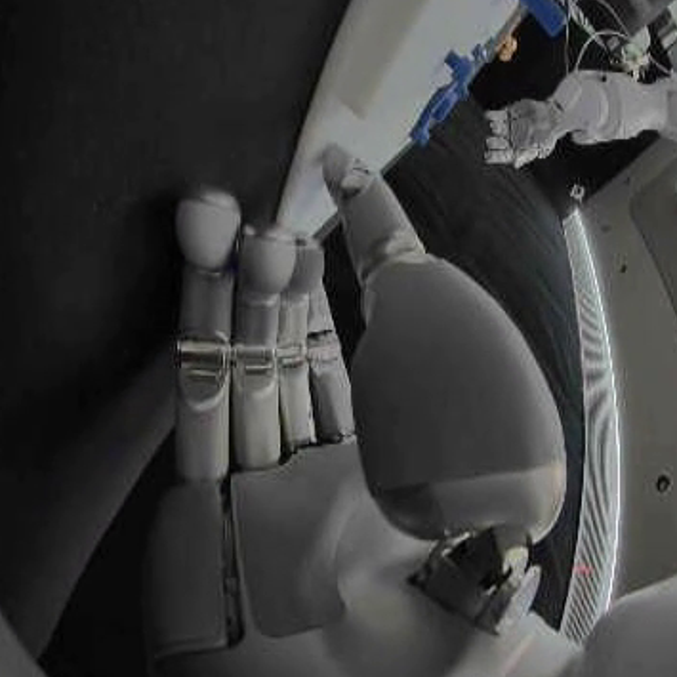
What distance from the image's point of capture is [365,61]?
0.056 m

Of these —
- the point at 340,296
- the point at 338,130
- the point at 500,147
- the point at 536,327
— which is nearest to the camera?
the point at 338,130

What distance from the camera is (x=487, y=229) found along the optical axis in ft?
3.815

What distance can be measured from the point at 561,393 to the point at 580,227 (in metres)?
1.726

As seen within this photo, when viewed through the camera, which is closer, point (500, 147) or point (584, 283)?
point (500, 147)

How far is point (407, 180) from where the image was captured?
0.993 meters

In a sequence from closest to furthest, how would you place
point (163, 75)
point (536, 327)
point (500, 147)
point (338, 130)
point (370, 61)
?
point (163, 75), point (370, 61), point (338, 130), point (500, 147), point (536, 327)

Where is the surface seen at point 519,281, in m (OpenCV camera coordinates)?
(0.994, -0.226, 1.181)

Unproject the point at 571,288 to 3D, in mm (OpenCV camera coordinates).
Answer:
(1894, -257, 1550)

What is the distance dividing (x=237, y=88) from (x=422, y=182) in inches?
46.74

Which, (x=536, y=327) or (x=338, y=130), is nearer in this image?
(x=338, y=130)

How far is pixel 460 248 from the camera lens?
101.8 cm

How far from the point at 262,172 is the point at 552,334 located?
171.8cm

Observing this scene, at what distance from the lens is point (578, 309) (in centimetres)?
148.7

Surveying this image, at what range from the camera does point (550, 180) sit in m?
1.836

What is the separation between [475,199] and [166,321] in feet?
4.927

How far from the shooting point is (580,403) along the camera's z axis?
3.970ft

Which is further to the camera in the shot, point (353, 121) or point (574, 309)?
point (574, 309)

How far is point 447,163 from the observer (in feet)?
3.842

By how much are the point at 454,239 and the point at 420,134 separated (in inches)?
35.39

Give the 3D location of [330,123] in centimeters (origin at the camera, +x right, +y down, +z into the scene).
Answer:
(-0.4, -6.4, 8.2)

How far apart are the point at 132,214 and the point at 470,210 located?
4.590 ft

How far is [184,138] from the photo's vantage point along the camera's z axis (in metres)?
0.043
